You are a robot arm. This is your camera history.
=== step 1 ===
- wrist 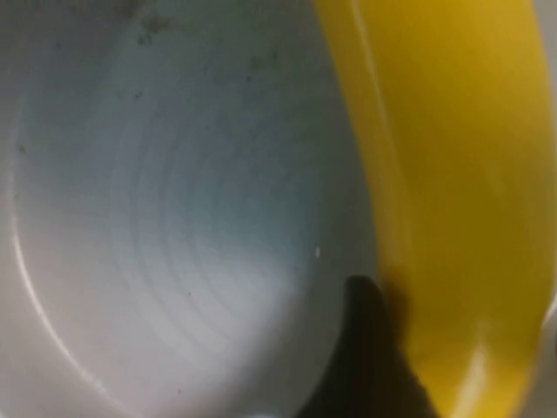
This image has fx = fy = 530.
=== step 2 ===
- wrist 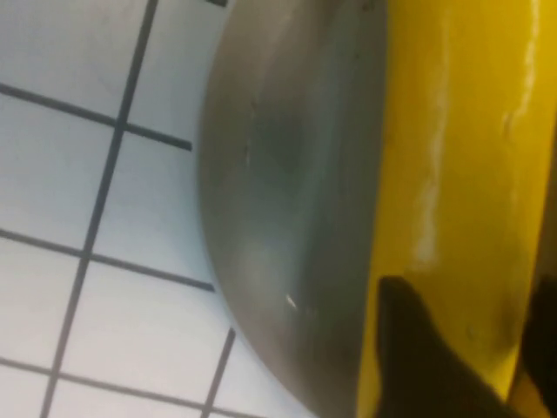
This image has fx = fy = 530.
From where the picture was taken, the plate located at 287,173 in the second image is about 0.16 m away.
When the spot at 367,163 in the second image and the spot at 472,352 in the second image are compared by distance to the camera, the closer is the spot at 472,352 in the second image.
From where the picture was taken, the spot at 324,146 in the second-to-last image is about 0.14 m away.
